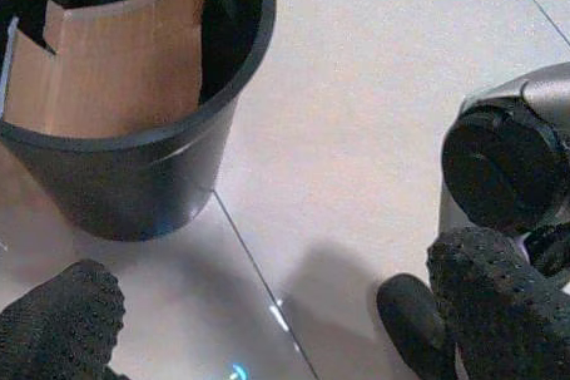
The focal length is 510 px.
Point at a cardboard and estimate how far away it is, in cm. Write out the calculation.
Location: (117, 72)
Endpoints: (4, 97), (201, 32)
Apparent size = √((201 − 4)² + (97 − 32)²) = 207 px
Physical size ≈ 18.7 cm
Distance = focal length × physical size / apparent size = 510 × 18.7 / 207 = 46.1 cm
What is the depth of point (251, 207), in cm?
62.7
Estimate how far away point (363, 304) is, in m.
0.604
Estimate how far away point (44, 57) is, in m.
0.484
